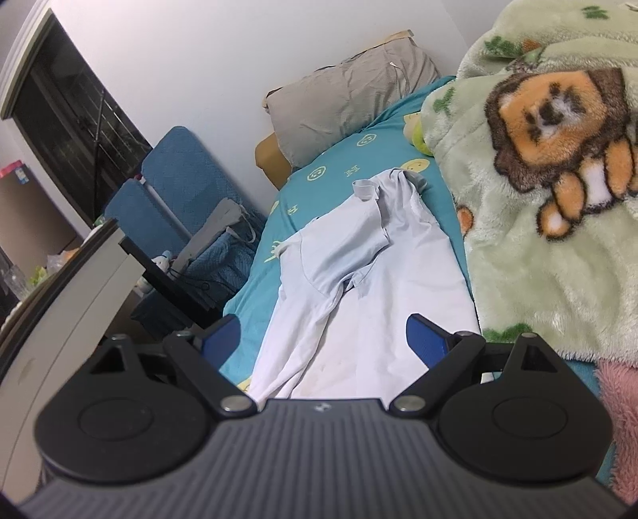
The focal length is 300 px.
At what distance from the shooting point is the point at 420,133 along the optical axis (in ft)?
1.840

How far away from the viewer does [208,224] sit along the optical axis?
1.329m

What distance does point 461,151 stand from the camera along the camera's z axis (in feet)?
0.946

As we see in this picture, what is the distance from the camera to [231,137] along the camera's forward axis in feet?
4.152

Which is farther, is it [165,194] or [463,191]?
[165,194]

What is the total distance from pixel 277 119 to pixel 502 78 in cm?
99.8

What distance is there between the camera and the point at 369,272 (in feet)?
1.338

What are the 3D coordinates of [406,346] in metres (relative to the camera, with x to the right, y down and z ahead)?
(0.084, 0.101, 0.283)

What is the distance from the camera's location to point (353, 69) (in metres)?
0.955

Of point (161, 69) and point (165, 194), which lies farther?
point (165, 194)

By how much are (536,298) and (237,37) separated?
4.506 feet

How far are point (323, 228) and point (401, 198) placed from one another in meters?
0.166

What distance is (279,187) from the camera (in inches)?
49.22

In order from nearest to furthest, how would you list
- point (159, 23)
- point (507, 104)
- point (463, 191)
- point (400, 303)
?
point (507, 104) → point (463, 191) → point (400, 303) → point (159, 23)

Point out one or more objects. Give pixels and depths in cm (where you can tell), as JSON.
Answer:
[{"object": "grey pillow", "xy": [351, 96], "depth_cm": 96.0}, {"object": "teal bed sheet", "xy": [319, 176]}, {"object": "pale white shirt", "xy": [359, 288], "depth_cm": 39.8}]

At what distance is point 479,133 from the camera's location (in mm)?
256

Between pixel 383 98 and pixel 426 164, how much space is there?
50.6 centimetres

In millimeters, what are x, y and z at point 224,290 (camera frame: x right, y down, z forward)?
(-418, 179, 1183)
